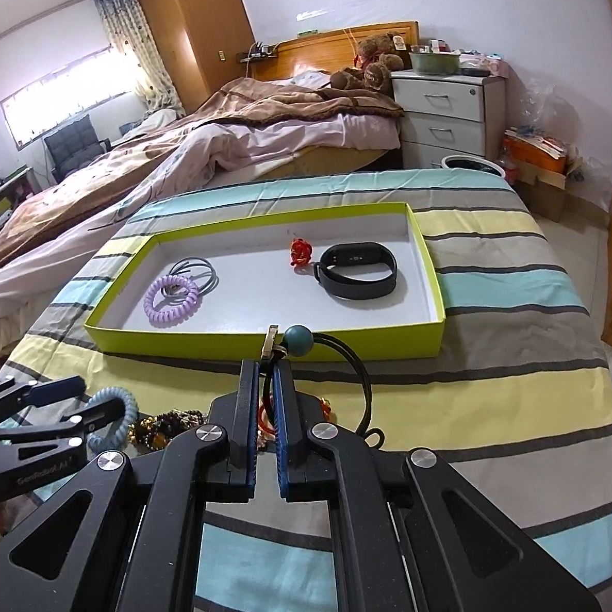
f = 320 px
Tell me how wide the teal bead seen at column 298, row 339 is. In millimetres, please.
My estimate is 13 millimetres.
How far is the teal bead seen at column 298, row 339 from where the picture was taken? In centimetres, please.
Estimated at 13 centimetres.
